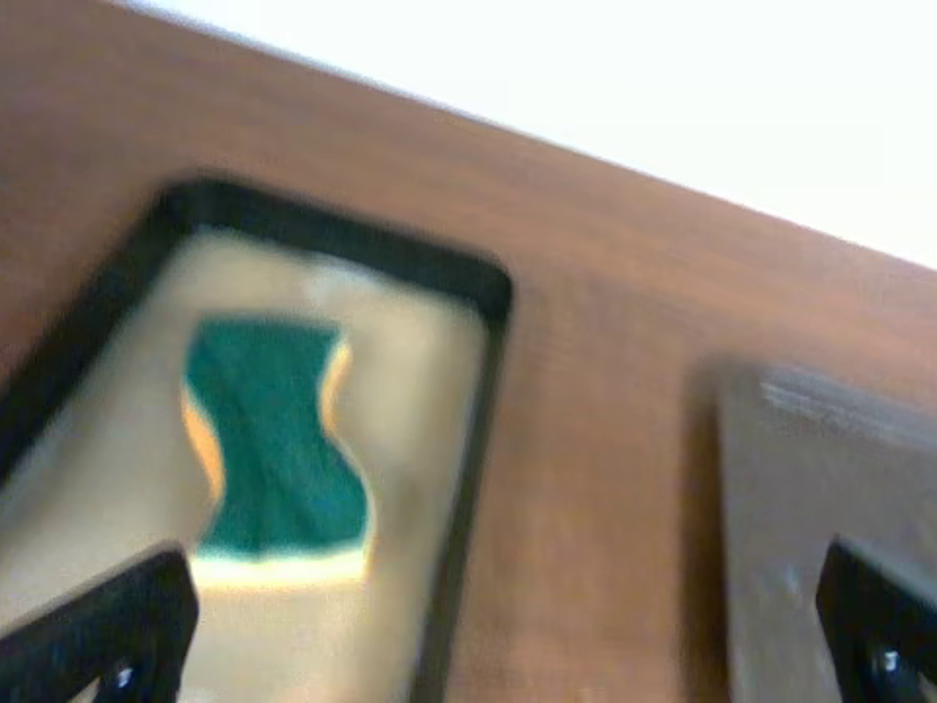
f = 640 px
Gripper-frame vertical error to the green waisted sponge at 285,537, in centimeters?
9.4 centimetres down
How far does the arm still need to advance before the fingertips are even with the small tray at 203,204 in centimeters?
27.3 centimetres
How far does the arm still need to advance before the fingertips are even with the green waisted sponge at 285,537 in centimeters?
11.1 centimetres
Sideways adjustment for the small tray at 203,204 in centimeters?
16.6 centimetres to the left
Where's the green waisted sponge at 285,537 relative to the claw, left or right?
Left
